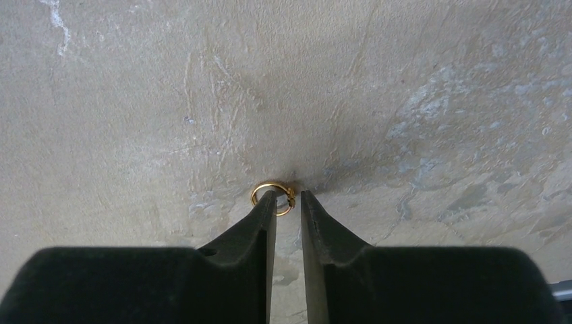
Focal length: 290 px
Now determine: pixel (282,202) or pixel (142,136), which is farther from the camera? pixel (282,202)
Could you estimate how far pixel (281,294) is from the camera (cm)? around 20.2 cm
Taking 5 cm as the threshold, is pixel (137,25) beyond it from the camera? Write 1 for yes and 0 for no. 1
Can you tell how far pixel (110,32) is from the camera (cm)? around 11.2 cm
Is pixel (467,167) nearer to the camera than pixel (389,29), or the other way round? pixel (389,29)
Estimate, in the real 3D scene, the distance from pixel (282,202) to pixel (142,136). Use cm. around 7.6 cm
